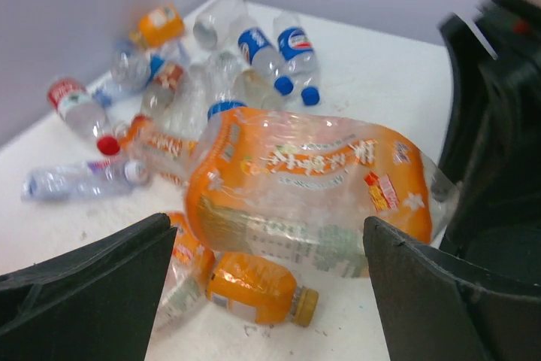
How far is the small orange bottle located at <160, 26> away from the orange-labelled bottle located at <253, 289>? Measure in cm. 60.9 cm.
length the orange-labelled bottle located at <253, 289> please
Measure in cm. 11.4 cm.
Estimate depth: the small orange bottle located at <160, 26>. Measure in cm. 68.7 cm.
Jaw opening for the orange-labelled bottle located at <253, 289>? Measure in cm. 6.7 cm.
